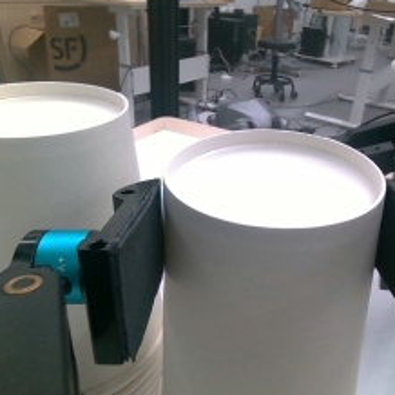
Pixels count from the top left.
The distance from the camera to the upturned white paper cup near [272, 259] comes out to 7.5 cm.
Along the camera's viewing axis, the spot at [290, 319] is 8.0 cm out.
The distance from the camera to the spot at [143, 57] is 235.5 cm.
The spot at [386, 372] sits 26.6 cm from the camera.
For the spot at [236, 381] versus the spot at [127, 138], the deeper object is the spot at [127, 138].
Measured point to point, the upturned white paper cup near [272, 259] and the spot at [290, 319] are 1.5 cm apart.
Looking through the camera, the spot at [191, 263] is about 8.5 cm away.
The spot at [236, 381] lies at a distance from the spot at [127, 138] of about 7.5 cm.
